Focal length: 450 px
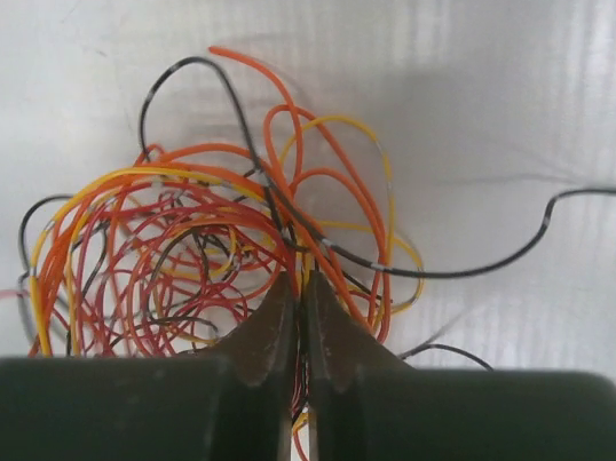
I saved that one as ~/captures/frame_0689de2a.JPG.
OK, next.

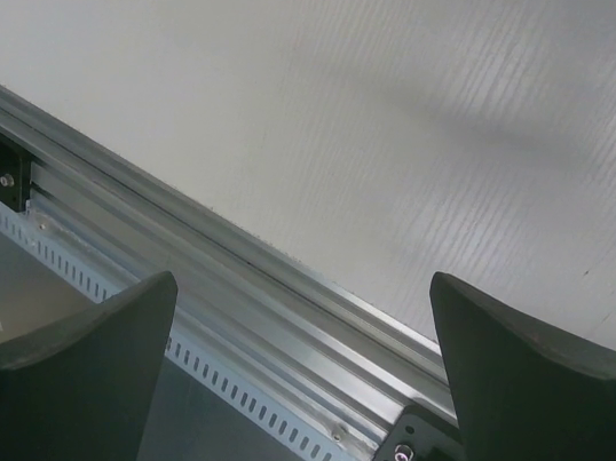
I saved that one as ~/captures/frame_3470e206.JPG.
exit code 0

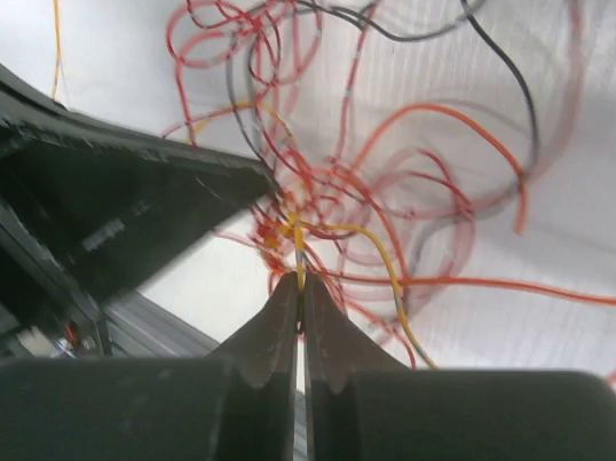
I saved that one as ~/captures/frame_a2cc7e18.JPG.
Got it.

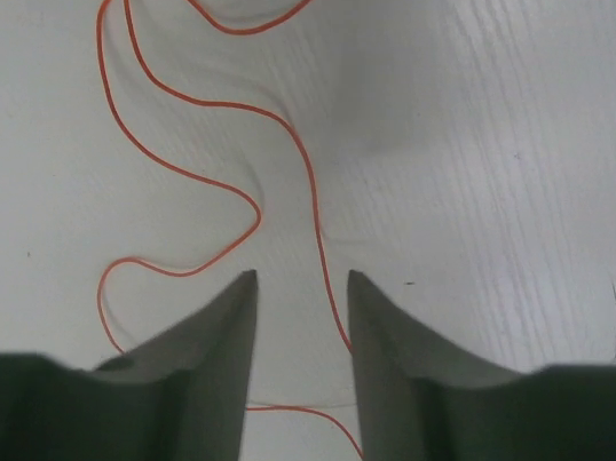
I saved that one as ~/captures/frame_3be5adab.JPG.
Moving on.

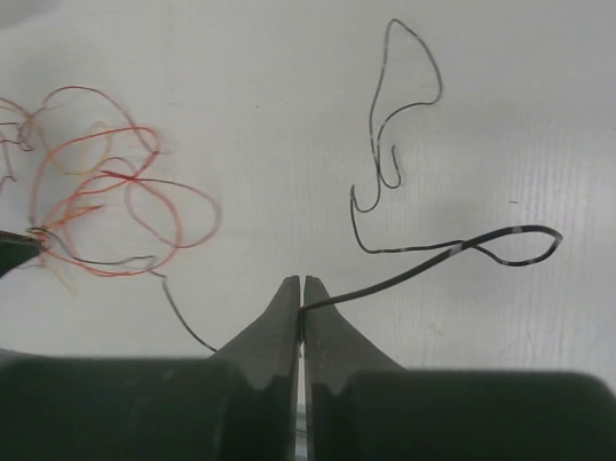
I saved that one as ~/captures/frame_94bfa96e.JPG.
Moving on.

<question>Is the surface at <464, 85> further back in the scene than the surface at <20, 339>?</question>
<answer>No.</answer>
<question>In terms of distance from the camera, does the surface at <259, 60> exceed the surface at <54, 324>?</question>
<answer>No.</answer>
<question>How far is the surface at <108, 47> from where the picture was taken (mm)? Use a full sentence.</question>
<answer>The z-distance from the camera to the surface at <108, 47> is 429 mm.</answer>
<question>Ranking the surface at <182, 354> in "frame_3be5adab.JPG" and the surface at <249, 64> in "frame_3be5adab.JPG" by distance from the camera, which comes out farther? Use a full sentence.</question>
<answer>Comparing the surface at <182, 354> in "frame_3be5adab.JPG" with the surface at <249, 64> in "frame_3be5adab.JPG", the object at greater depth is the surface at <249, 64> in "frame_3be5adab.JPG".</answer>
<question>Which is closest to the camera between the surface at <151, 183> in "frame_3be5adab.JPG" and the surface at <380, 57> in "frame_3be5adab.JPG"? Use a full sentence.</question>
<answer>Between the surface at <151, 183> in "frame_3be5adab.JPG" and the surface at <380, 57> in "frame_3be5adab.JPG", the lens is nearest to the surface at <380, 57> in "frame_3be5adab.JPG".</answer>
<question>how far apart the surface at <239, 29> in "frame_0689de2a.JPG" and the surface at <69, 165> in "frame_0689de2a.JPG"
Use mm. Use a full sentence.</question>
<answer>The Euclidean distance from the surface at <239, 29> in "frame_0689de2a.JPG" to the surface at <69, 165> in "frame_0689de2a.JPG" measures 103 mm.</answer>
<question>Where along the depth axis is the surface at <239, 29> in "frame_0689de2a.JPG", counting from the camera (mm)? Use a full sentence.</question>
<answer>The picture puts the surface at <239, 29> in "frame_0689de2a.JPG" at a depth of 141 mm.</answer>
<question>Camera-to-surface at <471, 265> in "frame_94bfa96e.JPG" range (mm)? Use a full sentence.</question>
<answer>The camera is separated from the surface at <471, 265> in "frame_94bfa96e.JPG" by 341 mm.</answer>
